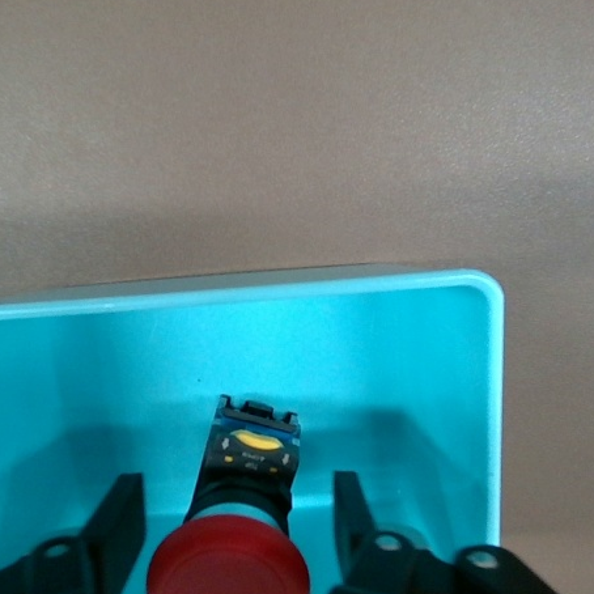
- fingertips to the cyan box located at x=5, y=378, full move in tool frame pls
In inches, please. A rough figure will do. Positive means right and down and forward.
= [-3, -2, 0]
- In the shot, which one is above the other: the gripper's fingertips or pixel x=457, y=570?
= the gripper's fingertips
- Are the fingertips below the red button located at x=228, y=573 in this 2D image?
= no
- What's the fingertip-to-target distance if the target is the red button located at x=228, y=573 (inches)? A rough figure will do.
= 2
